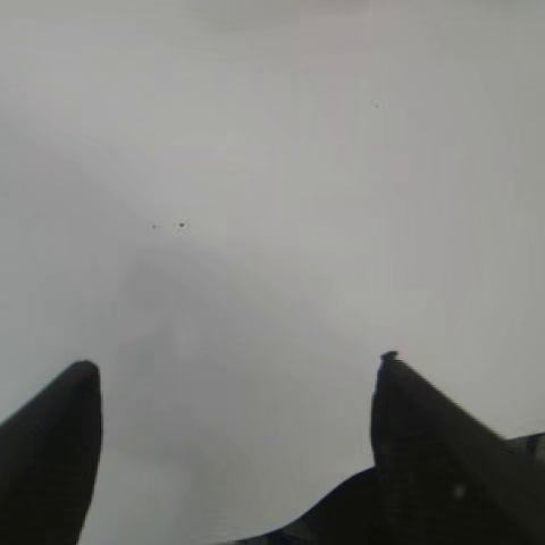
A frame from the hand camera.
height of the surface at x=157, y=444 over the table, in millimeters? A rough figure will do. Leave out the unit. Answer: 0
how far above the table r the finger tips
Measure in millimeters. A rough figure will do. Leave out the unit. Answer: 127
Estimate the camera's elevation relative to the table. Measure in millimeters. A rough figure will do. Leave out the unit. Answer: 236
